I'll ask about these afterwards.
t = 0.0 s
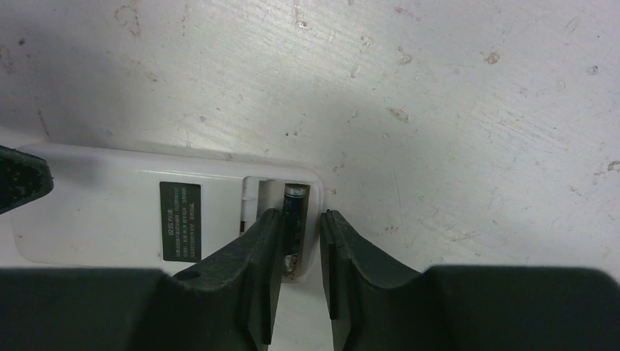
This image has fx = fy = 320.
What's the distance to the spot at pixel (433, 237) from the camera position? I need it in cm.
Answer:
Depth: 15.5 cm.
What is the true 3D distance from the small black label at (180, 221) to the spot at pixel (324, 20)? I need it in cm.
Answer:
Roughly 10.4 cm in a straight line.
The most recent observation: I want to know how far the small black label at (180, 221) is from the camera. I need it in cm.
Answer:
That's 13.6 cm.
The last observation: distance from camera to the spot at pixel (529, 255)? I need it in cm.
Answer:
Its depth is about 15.6 cm.
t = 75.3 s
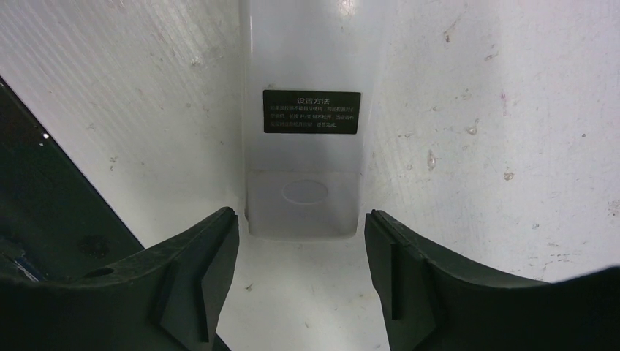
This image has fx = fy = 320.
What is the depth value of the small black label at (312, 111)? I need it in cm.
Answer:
Around 12.2 cm.
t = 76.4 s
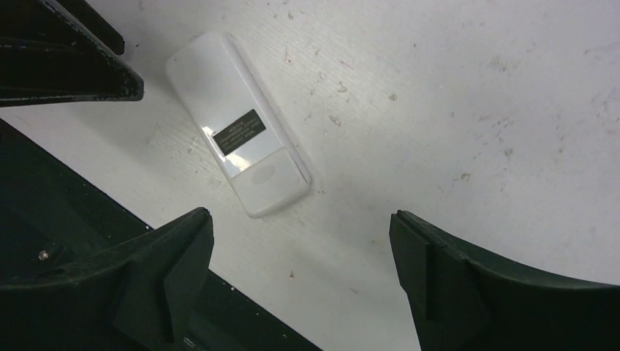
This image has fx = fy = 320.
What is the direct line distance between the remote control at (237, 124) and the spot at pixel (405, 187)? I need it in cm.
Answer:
Straight line: 13.1 cm.
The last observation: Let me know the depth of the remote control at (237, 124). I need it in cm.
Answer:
Around 22.7 cm.
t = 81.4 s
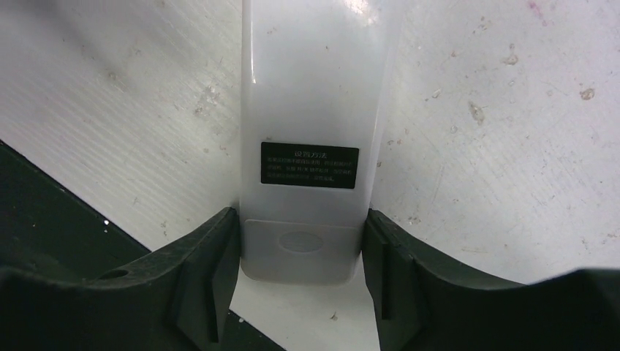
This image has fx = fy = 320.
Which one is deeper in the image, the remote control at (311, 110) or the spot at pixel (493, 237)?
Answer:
the spot at pixel (493, 237)
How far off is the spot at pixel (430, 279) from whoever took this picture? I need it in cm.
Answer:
The spot at pixel (430, 279) sits about 6.8 cm away.
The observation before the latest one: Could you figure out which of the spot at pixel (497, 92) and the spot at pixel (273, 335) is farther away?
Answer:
the spot at pixel (273, 335)
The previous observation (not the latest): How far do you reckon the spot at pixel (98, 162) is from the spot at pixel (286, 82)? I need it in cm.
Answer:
Approximately 17.1 cm.
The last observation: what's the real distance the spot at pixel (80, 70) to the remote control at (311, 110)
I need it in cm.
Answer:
9.6 cm
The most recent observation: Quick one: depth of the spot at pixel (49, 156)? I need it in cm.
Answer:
That's 14.1 cm.
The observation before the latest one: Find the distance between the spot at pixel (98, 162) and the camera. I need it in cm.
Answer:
Roughly 26.2 cm from the viewpoint.
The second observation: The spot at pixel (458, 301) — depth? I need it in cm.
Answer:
The camera is 6.2 cm from the spot at pixel (458, 301).
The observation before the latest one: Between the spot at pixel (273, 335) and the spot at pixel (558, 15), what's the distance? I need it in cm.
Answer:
The distance is about 31.5 cm.
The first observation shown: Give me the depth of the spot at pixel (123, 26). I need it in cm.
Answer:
About 13.3 cm.
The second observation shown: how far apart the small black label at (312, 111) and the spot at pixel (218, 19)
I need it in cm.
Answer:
Around 5.1 cm.
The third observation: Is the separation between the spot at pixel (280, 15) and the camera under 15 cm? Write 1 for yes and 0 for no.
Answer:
0
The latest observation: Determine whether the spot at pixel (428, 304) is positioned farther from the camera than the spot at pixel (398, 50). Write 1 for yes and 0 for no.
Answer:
0
